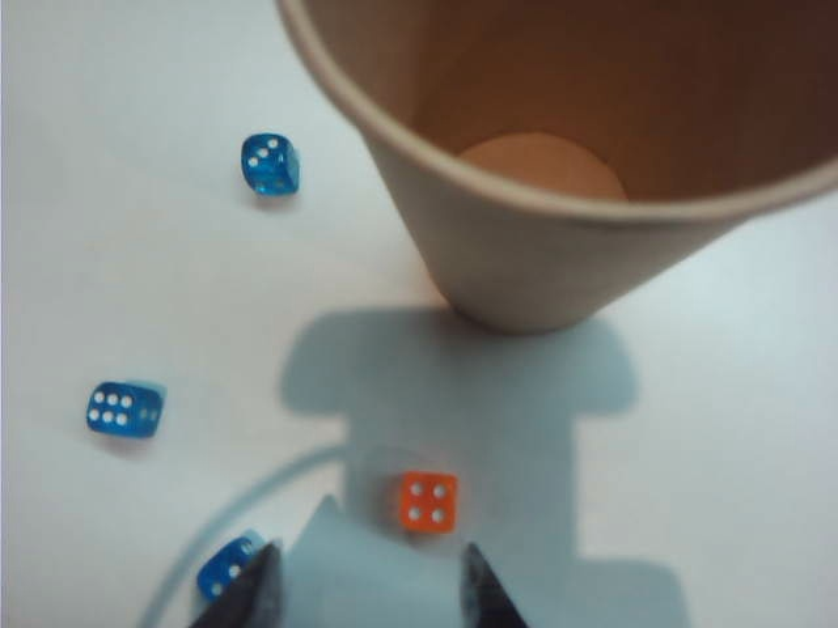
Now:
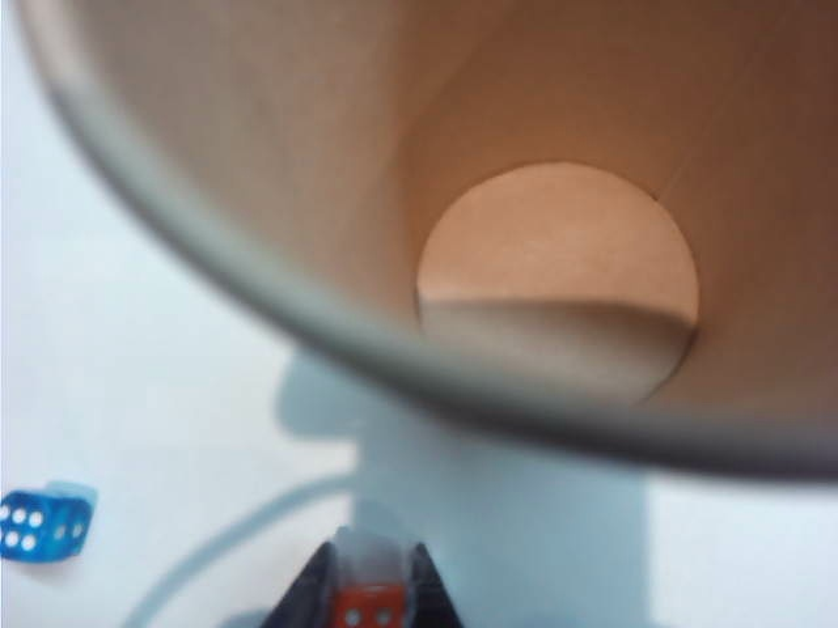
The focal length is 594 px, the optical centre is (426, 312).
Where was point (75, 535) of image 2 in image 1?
[152, 419]
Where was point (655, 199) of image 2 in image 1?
[605, 161]
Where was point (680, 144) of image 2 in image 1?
[622, 117]
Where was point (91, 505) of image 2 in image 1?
[161, 399]
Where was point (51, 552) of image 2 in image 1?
[138, 429]
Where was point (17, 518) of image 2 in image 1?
[111, 401]
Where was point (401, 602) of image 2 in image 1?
on the gripper
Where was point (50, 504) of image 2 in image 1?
[136, 392]
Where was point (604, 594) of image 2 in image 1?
[563, 452]
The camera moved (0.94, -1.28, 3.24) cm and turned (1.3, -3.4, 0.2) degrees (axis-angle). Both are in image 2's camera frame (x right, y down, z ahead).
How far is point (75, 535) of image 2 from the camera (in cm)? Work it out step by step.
In image 1: (152, 419)
Lens distortion: small
With the camera's turn undone = (152, 419) rotated by (-1.3, 3.4, -0.2) degrees = (193, 431)
Disparity in x = 193 − 75 = 118 px
Pixels from centre = 193 − 426 = -233 px
Depth = (focal length × move right − pixels from centre × move ahead) ÷ disparity = (594 × 0.94 − (-233) × 3.24) ÷ 118 = (558.36 − (-754.92)) ÷ 118 = 1313.28 ÷ 118 = 11.1 cm
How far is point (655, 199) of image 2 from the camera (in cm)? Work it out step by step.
In image 1: (605, 161)
Lens distortion: small
With the camera's turn undone = (605, 161) rotated by (-1.3, 3.4, -0.2) degrees = (643, 172)
Disparity in y = 172 − 199 = -27 px
Pixels from centre = 172 − 312 = -140 px
Depth = (focal length × move down − pixels from centre × move ahead) ÷ disparity = (594 × (-1.28) − (-140) × 3.24) ÷ (-27) = (-760.32 − (-453.6)) ÷ (-27) = -306.72 ÷ (-27) = 11.4 cm
